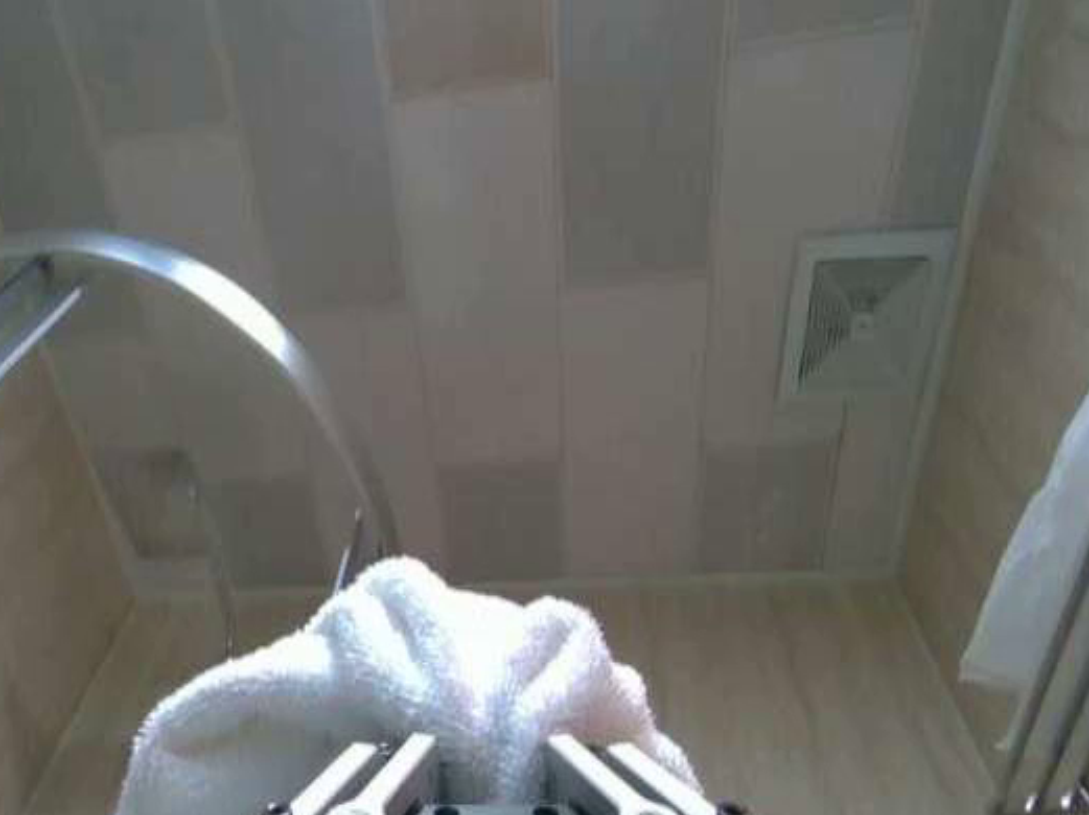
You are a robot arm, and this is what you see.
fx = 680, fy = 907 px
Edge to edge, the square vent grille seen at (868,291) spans 0.29 m.
